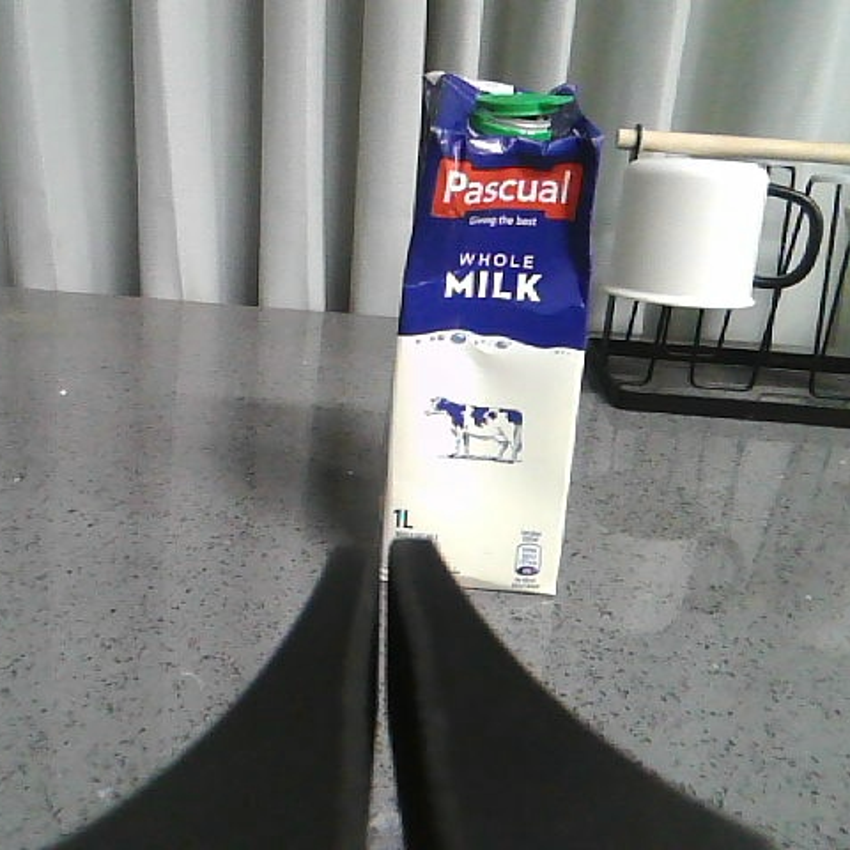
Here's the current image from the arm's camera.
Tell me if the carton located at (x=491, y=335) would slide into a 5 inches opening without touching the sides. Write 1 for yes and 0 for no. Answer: 1
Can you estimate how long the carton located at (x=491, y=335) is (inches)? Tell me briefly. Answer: around 7.6 inches
